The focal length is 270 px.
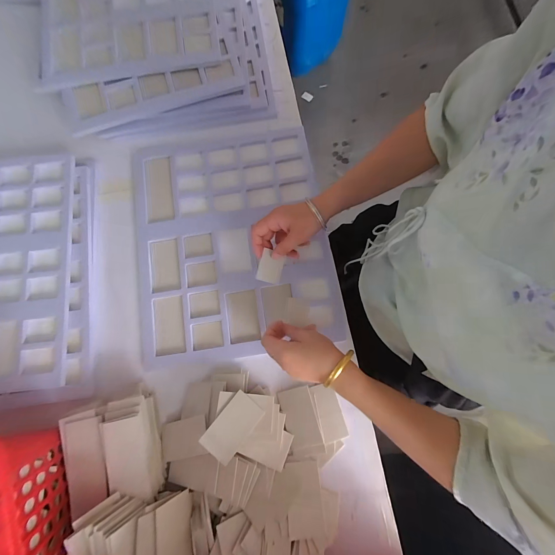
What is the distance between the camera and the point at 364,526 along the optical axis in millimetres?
422

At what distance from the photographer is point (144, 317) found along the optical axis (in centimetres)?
48.5

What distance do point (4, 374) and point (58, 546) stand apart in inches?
10.49

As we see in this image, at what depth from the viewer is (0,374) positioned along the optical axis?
1.447 feet

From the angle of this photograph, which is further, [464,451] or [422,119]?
[422,119]

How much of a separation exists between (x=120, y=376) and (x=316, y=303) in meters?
0.36

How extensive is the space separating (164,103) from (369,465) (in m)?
0.75

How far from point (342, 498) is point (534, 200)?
0.48m

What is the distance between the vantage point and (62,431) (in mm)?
404

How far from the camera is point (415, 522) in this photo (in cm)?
65.0

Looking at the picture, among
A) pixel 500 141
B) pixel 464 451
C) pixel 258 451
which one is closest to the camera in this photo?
pixel 500 141

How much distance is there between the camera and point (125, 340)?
47.4 cm

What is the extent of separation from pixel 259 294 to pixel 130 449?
0.30m

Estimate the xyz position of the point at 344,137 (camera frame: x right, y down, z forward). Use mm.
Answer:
(339, -707, 1363)

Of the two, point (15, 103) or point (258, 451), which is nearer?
point (258, 451)

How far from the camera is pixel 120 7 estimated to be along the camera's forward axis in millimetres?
524

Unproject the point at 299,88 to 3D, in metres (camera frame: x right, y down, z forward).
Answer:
(0.116, -0.981, 1.401)

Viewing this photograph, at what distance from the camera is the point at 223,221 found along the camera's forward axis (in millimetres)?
515

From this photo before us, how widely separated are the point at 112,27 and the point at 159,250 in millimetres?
439

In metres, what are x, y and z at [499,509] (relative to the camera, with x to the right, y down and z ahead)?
(0.218, 0.227, 0.264)

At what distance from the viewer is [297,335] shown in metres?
0.40

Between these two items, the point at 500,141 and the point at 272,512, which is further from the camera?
the point at 272,512

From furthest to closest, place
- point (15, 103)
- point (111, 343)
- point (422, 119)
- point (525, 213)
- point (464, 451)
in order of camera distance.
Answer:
point (15, 103) → point (111, 343) → point (422, 119) → point (464, 451) → point (525, 213)
